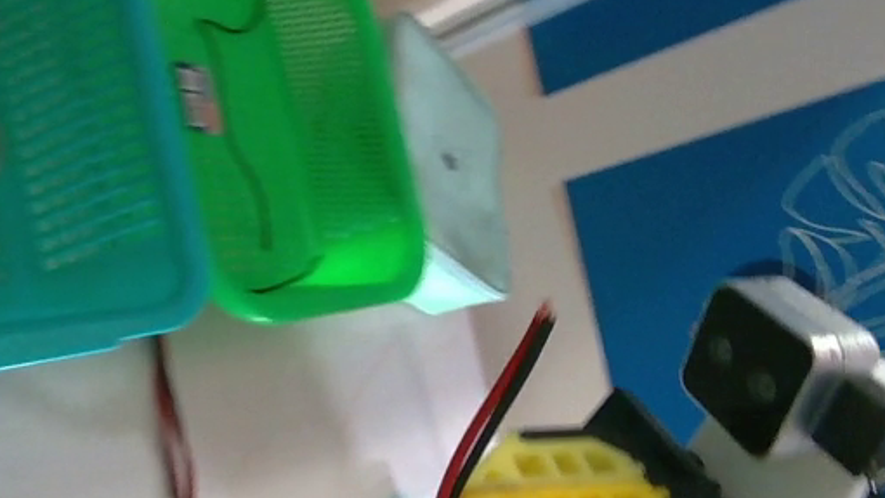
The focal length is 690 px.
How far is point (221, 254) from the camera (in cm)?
50.5
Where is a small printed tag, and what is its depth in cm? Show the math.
Position in the image: (195, 82)
Endpoints: (190, 65), (207, 132)
Span in the image = √((207 − 190)² + (132 − 65)²) = 69 px
Real span ≈ 5.3 cm
Distance from the camera = focal length × real span ÷ span in the image = 690 × 5.3 ÷ 69 = 53.0 cm
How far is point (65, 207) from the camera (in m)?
0.365
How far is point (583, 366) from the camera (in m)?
0.841
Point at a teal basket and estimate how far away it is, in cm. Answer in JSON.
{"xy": [6, 212], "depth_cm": 36.9}
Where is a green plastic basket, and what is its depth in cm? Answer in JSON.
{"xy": [275, 47], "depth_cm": 59.9}
